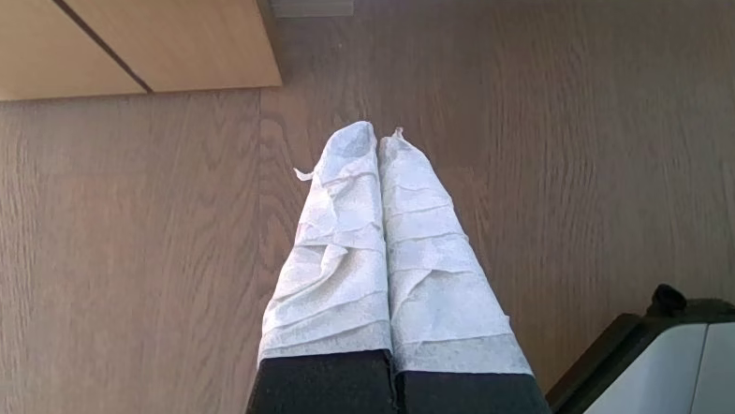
**Question:** What is the depth value of pixel (618,108)?
**Answer:** 77.3 cm.

**Question:** What is the distance between pixel (620,31) and pixel (80,119), measured point to point?
**Answer:** 68.7 cm.

**Question:** Let me check the distance from pixel (70,122) to pixel (199,110).
**Answer:** 16.2 cm.

